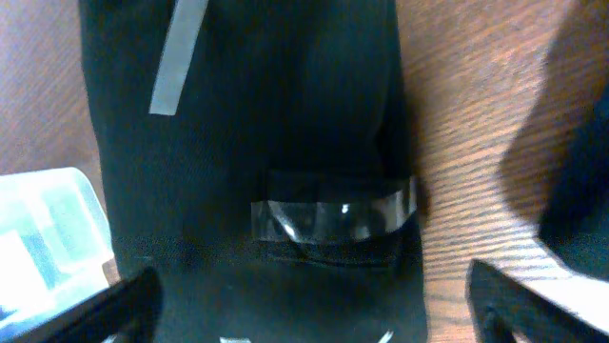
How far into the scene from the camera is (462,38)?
0.338ft

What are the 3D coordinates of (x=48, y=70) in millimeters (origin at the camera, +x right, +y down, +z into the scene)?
(-166, -66, 201)

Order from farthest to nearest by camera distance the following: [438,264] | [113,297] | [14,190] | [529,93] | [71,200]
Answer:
[14,190] > [71,200] > [438,264] > [529,93] > [113,297]

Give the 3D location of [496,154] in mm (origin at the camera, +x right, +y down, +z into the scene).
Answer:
(68, -5, 107)

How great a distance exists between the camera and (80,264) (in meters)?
0.240

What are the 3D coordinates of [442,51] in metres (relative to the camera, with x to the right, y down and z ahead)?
(0.049, -0.041, 0.106)

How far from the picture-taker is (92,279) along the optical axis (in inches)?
9.32

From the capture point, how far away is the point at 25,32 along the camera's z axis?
201 millimetres

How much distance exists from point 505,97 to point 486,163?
23mm

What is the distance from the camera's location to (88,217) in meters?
0.219

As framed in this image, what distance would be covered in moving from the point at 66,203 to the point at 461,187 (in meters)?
0.260

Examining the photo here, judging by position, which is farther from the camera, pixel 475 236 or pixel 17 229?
pixel 17 229

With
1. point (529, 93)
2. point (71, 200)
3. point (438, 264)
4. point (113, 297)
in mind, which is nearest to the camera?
point (113, 297)

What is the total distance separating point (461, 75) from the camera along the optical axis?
0.106m

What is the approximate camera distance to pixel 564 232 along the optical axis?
0.090m

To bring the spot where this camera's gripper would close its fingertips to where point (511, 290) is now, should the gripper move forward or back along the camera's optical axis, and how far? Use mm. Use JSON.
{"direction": "back", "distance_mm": 26}

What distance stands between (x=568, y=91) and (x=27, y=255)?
1.263ft

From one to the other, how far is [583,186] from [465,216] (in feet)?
0.118

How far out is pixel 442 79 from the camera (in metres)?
0.108

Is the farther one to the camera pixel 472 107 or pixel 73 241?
pixel 73 241

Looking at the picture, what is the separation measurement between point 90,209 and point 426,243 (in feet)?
0.719

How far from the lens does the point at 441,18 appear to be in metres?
0.104

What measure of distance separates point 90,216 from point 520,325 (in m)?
0.249

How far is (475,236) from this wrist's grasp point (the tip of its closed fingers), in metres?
0.070

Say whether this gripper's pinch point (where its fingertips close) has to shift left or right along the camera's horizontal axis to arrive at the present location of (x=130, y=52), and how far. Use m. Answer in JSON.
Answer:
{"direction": "left", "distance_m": 0.061}

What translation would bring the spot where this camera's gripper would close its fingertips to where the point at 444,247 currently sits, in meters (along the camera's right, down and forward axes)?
(0.057, -0.004, 0.027)

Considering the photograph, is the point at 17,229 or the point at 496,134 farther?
the point at 17,229
